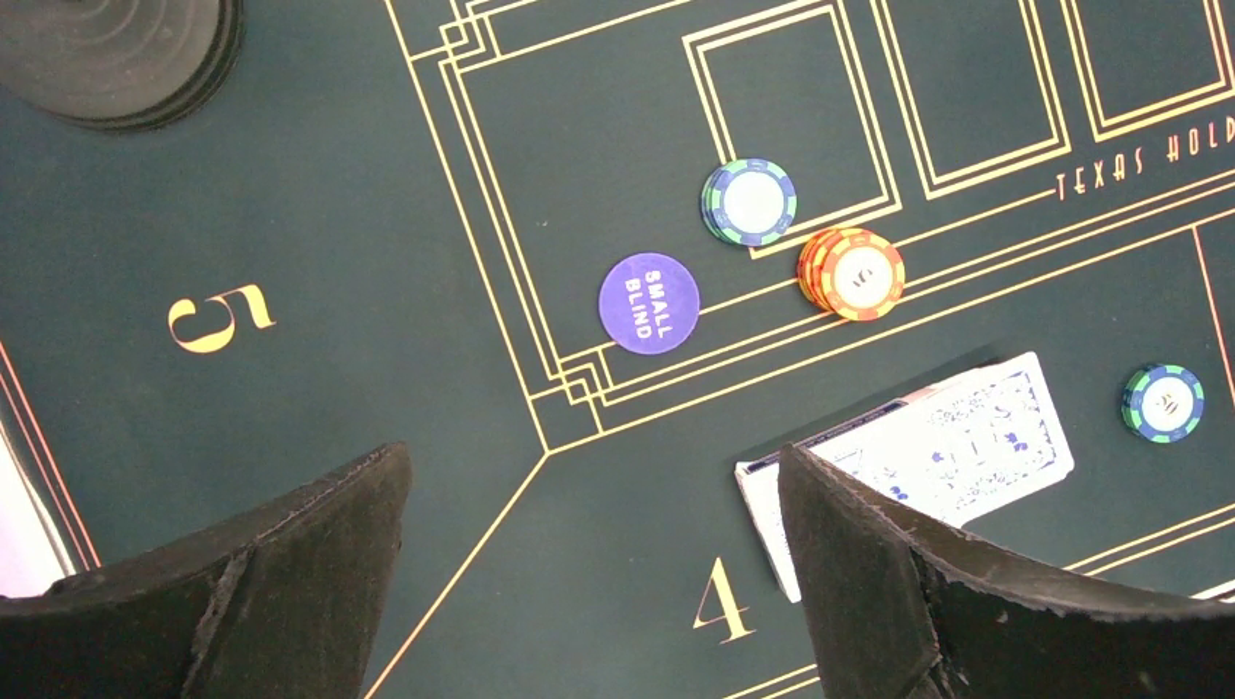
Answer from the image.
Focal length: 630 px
From this photo, how wide is the small blind button? Measure in mm. Digits only. Answer: 48
what is distance of the cards to the camera
Measure in mm. Digits only. Answer: 293
